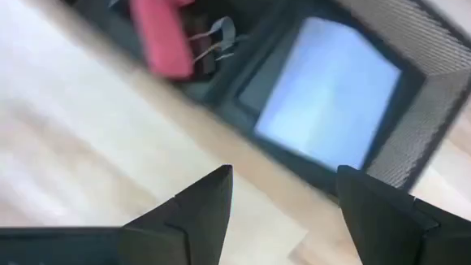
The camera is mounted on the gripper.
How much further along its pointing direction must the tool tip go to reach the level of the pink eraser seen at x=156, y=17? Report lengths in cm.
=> 6.1 cm
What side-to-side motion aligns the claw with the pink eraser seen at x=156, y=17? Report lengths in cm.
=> 6.8 cm left
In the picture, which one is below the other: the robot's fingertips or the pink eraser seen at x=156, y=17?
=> the robot's fingertips
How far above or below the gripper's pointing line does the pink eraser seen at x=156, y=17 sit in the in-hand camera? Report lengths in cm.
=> 6.2 cm up
